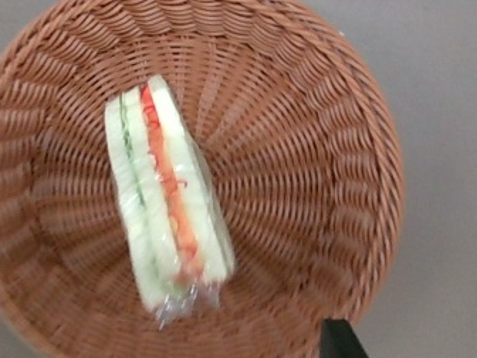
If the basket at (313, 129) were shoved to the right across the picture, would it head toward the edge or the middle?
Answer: the edge
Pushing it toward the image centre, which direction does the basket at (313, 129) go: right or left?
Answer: left
